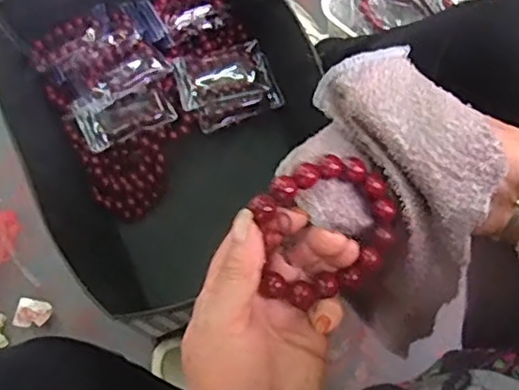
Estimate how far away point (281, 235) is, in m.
0.339
